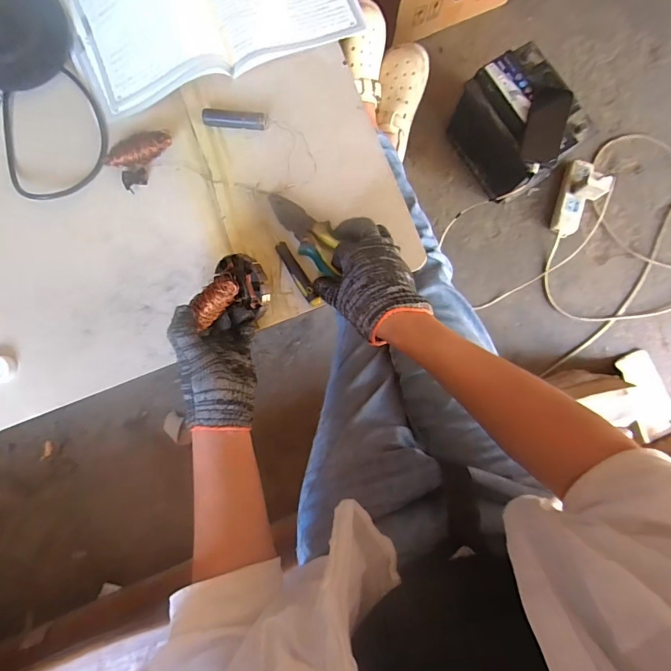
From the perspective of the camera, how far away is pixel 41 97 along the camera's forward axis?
500mm

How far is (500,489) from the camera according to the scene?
44.0 centimetres

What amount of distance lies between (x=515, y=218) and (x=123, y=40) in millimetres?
823

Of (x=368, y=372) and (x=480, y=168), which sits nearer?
(x=368, y=372)

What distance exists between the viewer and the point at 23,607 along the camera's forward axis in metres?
0.869

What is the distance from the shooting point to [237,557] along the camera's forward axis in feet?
1.223

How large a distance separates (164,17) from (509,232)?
777mm

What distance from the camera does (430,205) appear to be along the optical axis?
0.945 m

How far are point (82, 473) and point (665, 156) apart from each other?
61.07 inches

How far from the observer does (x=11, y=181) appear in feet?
1.587

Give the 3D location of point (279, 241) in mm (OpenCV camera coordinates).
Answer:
(-68, -113, 484)

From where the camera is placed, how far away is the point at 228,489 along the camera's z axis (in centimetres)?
37.9

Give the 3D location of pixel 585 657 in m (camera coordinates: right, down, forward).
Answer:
(0.126, 0.162, 0.202)

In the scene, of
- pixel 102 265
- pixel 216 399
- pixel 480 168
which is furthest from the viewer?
pixel 480 168

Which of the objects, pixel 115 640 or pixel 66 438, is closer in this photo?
pixel 115 640

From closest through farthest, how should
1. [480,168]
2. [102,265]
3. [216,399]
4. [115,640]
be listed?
[216,399] < [102,265] < [115,640] < [480,168]

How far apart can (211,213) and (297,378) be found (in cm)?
47.6

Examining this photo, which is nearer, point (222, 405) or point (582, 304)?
point (222, 405)

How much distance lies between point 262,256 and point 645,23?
1.216 m

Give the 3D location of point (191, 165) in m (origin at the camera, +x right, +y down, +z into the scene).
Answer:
(-0.178, -0.210, 0.496)

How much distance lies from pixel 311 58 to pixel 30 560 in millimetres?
1121

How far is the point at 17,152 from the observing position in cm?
49.3

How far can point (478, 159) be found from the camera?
2.897ft
